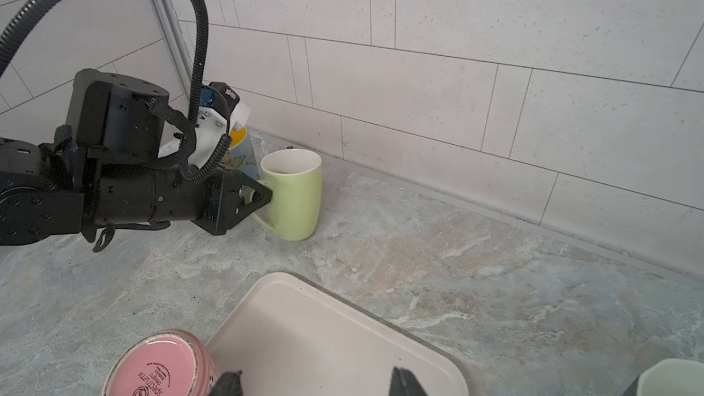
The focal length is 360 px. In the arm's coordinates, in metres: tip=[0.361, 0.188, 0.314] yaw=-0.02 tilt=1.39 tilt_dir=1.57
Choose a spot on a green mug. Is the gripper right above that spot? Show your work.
Green mug: at (288, 220)
Where the gripper would land: below the image
Offset right in the image ≈ -0.061 m
Offset up in the image ≈ 0.325 m
Image right, in the arm's axes = (cos(yaw), sin(yaw)) = (cos(-0.02), sin(-0.02)) = (1.000, -0.020)
Image up, in the arm's axes = (-sin(yaw), cos(yaw)) = (0.020, 1.000)
Move = offset right × image right + offset up × image up = -0.061 × (1.000, -0.020) + 0.325 × (0.020, 1.000) = (-0.054, 0.326) m
Goal = tip + move = (0.361, 0.188) + (-0.054, 0.326) = (0.307, 0.514) m
Distance to move = √((-0.054)² + 0.326²) = 0.330 m
Lined up (within 0.02 m)? 0.330 ≥ 0.02, so no
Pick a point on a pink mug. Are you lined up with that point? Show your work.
Pink mug: at (159, 383)
Where the gripper would land: below the image
Offset right in the image ≈ -0.145 m
Offset up in the image ≈ 0.099 m
Image right, in the arm's axes = (cos(yaw), sin(yaw)) = (cos(-0.02), sin(-0.02)) = (1.000, -0.020)
Image up, in the arm's axes = (-sin(yaw), cos(yaw)) = (0.020, 1.000)
Move = offset right × image right + offset up × image up = -0.145 × (1.000, -0.020) + 0.099 × (0.020, 1.000) = (-0.143, 0.102) m
Goal = tip + move = (0.361, 0.188) + (-0.143, 0.102) = (0.218, 0.290) m
Distance to move = √((-0.143)² + 0.102²) = 0.176 m
Lined up (within 0.02 m)? 0.176 ≥ 0.02, so no
